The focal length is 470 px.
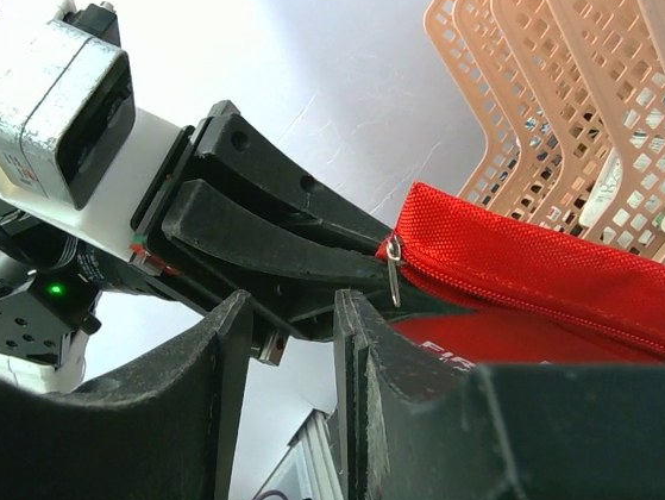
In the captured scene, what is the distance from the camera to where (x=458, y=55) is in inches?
23.81

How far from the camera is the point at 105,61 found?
0.129m

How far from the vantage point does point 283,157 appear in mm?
184

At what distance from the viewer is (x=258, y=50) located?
657mm

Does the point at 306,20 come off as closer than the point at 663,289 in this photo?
No

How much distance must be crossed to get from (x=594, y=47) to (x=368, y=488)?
42.6 cm

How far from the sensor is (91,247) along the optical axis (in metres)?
0.232

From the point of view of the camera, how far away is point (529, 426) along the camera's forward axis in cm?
3.2

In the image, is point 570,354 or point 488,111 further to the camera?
point 488,111

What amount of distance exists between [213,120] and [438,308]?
114 mm

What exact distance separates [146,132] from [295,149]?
0.558 metres

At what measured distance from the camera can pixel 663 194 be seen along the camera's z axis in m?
0.450

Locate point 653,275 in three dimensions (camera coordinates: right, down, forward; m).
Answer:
(0.100, 0.008, 0.148)

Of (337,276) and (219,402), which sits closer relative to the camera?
(219,402)

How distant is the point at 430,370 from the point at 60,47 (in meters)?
0.129

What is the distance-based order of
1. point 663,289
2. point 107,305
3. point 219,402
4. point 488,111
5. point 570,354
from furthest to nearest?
point 107,305, point 488,111, point 570,354, point 663,289, point 219,402

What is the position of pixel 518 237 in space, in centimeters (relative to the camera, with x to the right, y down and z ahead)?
(5.7, -0.4, 14.4)

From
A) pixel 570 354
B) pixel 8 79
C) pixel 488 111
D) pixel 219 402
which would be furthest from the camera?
pixel 488 111

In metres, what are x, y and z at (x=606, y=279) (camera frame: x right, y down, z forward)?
(0.087, 0.009, 0.150)

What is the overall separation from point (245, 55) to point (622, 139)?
1.584 ft

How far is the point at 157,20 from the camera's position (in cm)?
62.0

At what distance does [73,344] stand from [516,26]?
1.529 feet

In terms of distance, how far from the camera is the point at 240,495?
3.058 feet
